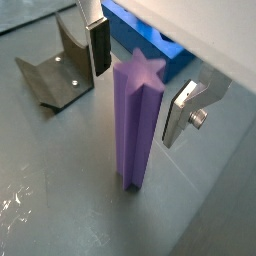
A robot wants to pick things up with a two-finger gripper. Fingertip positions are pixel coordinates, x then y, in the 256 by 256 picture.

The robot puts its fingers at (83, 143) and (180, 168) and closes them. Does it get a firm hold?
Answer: No

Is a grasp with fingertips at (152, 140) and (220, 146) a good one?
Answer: No

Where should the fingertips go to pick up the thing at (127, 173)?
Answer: [[102, 98], [170, 109]]

